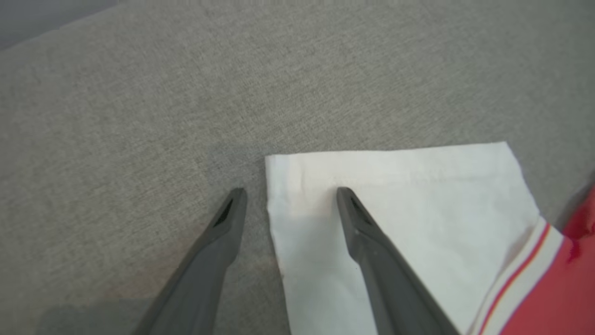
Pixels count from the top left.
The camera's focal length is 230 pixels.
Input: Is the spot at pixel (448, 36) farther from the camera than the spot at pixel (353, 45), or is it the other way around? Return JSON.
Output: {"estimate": "spot at pixel (448, 36)"}
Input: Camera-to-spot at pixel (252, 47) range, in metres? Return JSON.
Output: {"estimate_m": 0.117}
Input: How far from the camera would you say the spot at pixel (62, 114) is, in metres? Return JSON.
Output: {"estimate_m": 0.090}
